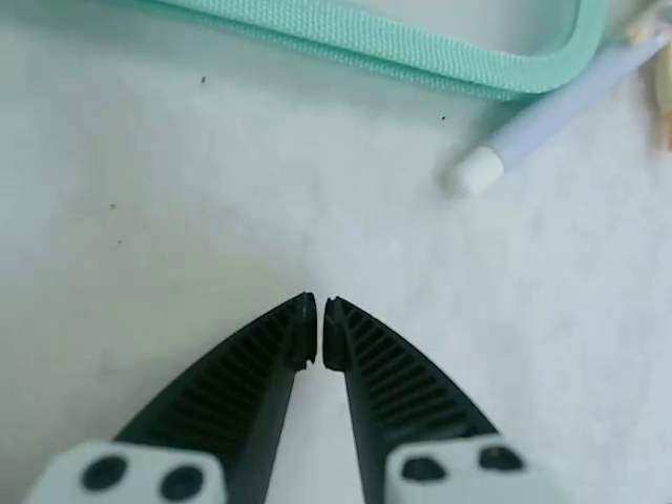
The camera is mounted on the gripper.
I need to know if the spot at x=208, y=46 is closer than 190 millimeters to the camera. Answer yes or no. Yes.
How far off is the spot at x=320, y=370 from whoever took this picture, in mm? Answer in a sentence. In camera coordinates, the spot at x=320, y=370 has a depth of 143 millimeters.
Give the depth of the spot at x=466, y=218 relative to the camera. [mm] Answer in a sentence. From where the picture was taken, the spot at x=466, y=218 is about 148 millimeters away.
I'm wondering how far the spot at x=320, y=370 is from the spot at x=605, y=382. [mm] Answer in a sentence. A string stretched from the spot at x=605, y=382 to the spot at x=320, y=370 would measure 89 millimeters.
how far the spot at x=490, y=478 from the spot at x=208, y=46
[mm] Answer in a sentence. The actual distance between the spot at x=490, y=478 and the spot at x=208, y=46 is close to 143 millimeters.
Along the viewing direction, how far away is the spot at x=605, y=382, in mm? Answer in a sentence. The spot at x=605, y=382 lies at roughly 148 millimeters from the camera.
